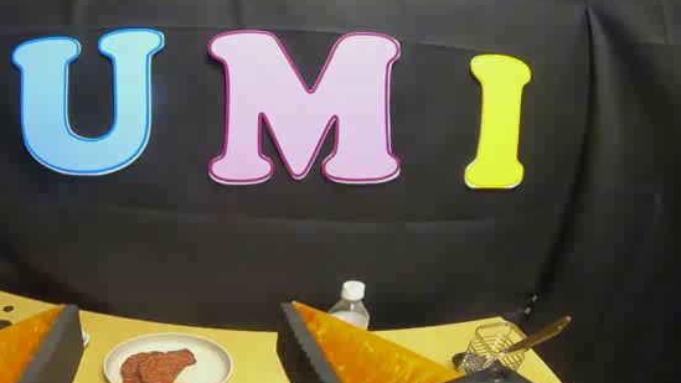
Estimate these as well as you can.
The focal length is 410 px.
Between the spot at pixel x=351, y=358 and the spot at pixel x=351, y=34, the one that comes first in depth is the spot at pixel x=351, y=358.
The z-distance from the camera to the spot at pixel x=339, y=254 is 79.6 centimetres.
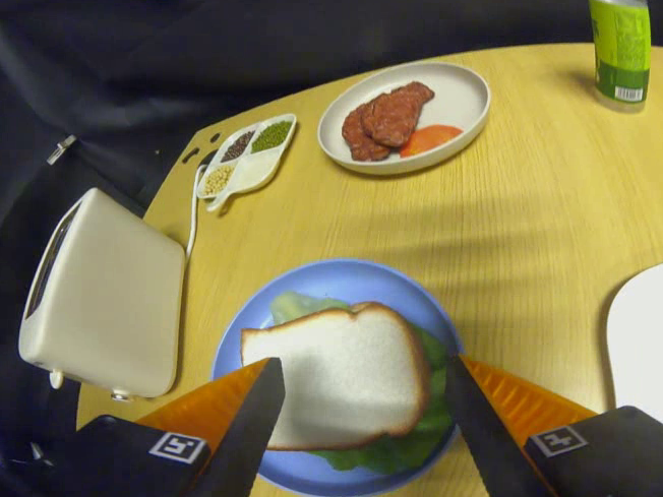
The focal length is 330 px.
Between the spot at pixel x=443, y=337 and the spot at pixel x=296, y=55, the one that comes first in depth is the spot at pixel x=443, y=337.
The z-distance from the camera to the spot at pixel x=161, y=173 is 86.7 centimetres.
